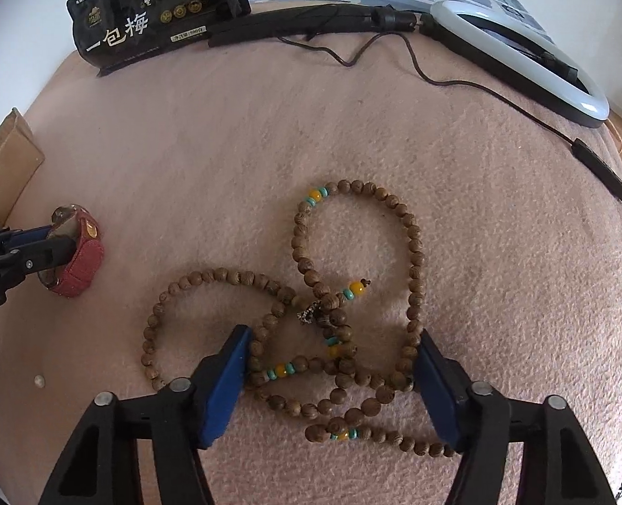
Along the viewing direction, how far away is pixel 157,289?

12.6 cm

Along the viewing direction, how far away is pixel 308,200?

13.3 cm

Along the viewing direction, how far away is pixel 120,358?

11.3 cm

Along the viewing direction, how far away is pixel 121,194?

15.4 cm

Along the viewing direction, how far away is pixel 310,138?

15.5 cm

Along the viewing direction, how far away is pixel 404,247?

12.4 cm

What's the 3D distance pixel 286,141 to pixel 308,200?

4.8 cm

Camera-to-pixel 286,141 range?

15.6 cm

